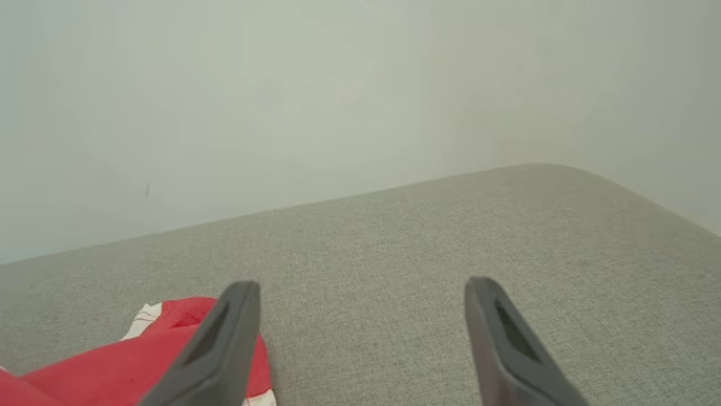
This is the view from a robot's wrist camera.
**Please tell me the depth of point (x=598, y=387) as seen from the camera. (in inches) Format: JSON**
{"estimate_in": 9.9}

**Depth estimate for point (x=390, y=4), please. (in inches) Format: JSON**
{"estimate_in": 26.2}

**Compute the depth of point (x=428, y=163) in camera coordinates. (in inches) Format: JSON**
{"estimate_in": 28.9}

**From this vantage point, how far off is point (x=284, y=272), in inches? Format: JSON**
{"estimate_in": 15.1}

